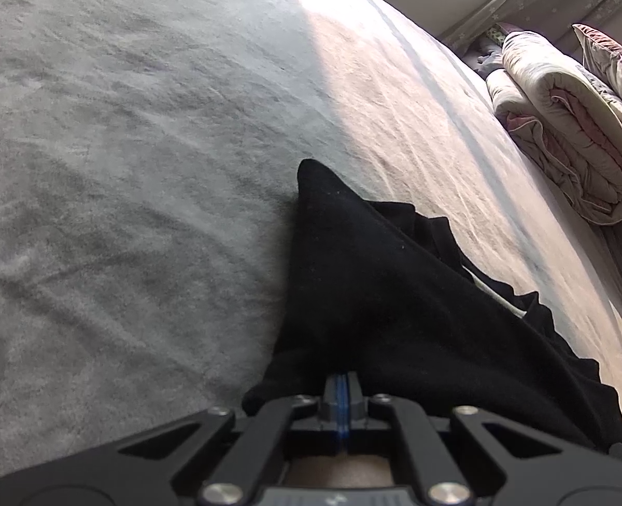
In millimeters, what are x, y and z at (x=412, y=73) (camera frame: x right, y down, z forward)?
(170, -314, 606)

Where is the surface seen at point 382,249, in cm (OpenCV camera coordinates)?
(3.7, -0.2, 19.8)

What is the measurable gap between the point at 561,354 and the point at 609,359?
24.4 cm

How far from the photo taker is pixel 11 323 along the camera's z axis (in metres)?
0.10

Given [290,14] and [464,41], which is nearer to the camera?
[290,14]

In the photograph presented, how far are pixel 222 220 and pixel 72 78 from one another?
13.0 cm

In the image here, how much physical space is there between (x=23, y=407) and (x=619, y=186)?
3.992 ft

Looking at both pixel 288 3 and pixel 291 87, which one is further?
pixel 288 3

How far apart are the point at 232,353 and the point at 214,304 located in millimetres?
22

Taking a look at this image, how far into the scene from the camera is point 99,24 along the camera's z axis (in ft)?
0.72

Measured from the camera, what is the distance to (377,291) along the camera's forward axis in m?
0.18

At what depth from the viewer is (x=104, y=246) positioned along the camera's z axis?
0.14 m

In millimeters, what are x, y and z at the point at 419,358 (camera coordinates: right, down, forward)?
(52, 51, 177)

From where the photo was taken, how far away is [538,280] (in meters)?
0.40

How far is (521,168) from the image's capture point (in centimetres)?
68.2

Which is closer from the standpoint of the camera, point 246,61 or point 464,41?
point 246,61

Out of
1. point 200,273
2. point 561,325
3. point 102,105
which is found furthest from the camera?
point 561,325

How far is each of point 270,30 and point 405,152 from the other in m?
0.20

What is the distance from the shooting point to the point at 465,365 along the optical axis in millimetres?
191

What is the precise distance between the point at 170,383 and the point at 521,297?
324 mm

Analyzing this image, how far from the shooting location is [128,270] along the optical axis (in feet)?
0.46

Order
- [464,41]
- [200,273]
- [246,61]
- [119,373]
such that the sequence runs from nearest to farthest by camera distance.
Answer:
[119,373]
[200,273]
[246,61]
[464,41]

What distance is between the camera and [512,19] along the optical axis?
5.541 ft
